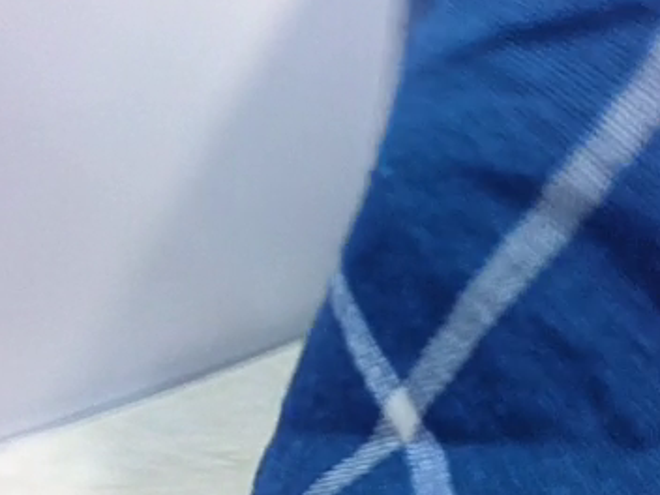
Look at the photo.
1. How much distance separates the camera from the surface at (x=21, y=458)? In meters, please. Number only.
0.521
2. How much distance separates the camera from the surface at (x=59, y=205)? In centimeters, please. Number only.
51.2
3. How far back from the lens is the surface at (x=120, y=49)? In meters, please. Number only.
0.494
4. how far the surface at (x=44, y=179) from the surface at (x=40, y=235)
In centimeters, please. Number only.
5.1
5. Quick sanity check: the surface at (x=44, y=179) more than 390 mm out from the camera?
yes
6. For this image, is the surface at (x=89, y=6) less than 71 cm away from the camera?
yes
